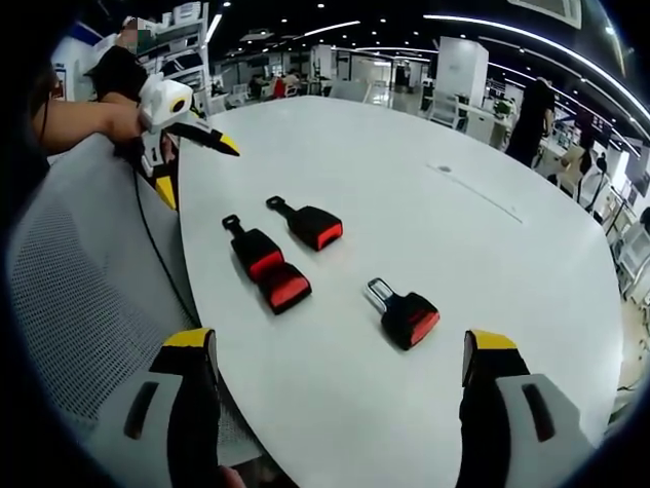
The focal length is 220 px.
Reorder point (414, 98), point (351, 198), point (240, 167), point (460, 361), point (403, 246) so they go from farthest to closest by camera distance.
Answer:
point (414, 98), point (240, 167), point (351, 198), point (403, 246), point (460, 361)

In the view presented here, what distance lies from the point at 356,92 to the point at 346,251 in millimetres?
1742

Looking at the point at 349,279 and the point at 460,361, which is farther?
the point at 349,279

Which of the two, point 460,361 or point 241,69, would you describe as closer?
point 460,361

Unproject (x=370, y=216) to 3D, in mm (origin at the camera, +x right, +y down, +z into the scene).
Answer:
(76, -47, 362)

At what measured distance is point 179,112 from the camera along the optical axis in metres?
0.22

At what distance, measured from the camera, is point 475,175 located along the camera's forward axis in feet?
1.77

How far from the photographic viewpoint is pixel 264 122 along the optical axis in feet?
2.81

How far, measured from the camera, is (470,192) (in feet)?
1.48

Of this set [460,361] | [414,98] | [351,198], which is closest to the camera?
[460,361]

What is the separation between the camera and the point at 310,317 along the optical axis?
0.23m

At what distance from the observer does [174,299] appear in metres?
0.24

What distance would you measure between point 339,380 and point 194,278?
0.744 ft

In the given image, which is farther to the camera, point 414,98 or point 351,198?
point 414,98

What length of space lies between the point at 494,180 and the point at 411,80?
4.69 m

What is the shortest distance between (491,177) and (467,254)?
47.8cm

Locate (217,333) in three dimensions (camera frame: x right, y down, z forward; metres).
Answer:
(-0.121, 0.100, 0.208)

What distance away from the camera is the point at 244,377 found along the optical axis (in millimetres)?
174

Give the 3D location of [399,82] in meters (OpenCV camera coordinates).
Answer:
(1.631, -3.585, 3.644)

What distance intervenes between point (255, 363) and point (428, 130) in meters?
1.05

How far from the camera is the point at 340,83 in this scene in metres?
1.54

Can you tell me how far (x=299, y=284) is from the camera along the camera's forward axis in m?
0.23

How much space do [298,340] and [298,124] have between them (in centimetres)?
82.9
